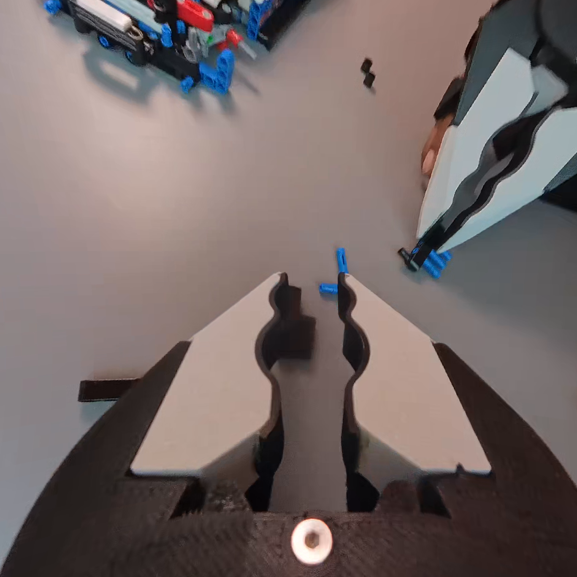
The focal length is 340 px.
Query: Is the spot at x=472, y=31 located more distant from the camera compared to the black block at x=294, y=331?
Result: Yes
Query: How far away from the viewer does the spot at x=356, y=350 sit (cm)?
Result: The depth is 10.0cm.
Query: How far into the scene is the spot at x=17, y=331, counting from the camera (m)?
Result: The depth is 0.146m.
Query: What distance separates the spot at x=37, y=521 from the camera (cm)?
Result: Somewhere near 5.7cm.
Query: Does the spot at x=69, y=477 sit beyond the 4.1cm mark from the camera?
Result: Yes
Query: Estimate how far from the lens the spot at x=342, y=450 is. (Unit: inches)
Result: Maybe 6.1in.
